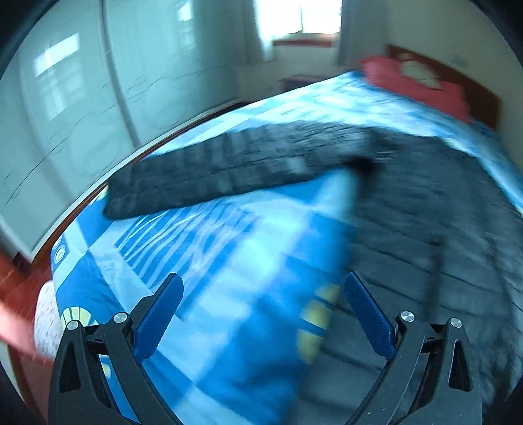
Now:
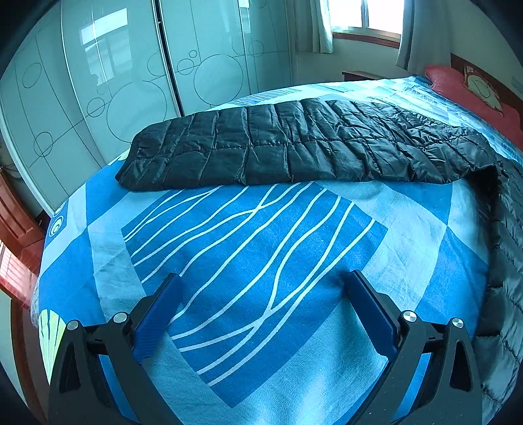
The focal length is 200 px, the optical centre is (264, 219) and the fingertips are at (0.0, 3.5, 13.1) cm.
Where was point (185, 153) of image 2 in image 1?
[146, 190]
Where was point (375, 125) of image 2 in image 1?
[269, 146]
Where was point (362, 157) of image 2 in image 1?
[252, 176]
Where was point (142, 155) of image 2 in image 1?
[118, 195]
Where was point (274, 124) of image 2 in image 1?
[200, 162]
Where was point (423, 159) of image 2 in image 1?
[300, 165]
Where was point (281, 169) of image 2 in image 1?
[202, 194]
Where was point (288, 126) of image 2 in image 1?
[208, 161]
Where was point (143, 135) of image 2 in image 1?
[114, 179]
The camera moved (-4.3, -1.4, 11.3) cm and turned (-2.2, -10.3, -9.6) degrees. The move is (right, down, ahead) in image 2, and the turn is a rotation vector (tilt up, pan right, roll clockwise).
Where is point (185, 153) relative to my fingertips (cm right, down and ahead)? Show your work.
Same point in image 1: (146, 190)
Lens distortion: too large to triangulate
Depth by eye ~ 19.2 cm
Right of the camera ~ -8.4 cm
Down from the camera ~ -7.0 cm
From the fingertips = (right, down, depth) - fingertips = (-8.4, -7.0, 19.2) - (0.0, 3.5, 13.1) = (-8.4, -10.5, 6.1) cm
Would closing now pinch that exact spot? no
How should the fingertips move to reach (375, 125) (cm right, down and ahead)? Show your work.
Same point in image 1: (269, 146)
Lens distortion: too large to triangulate
Depth by eye ~ 19.5 cm
Right of the camera ~ 13.4 cm
Down from the camera ~ -11.4 cm
From the fingertips = (right, down, depth) - fingertips = (13.4, -11.4, 19.5) - (0.0, 3.5, 13.1) = (13.4, -14.9, 6.4) cm
Would closing now pinch that exact spot? no
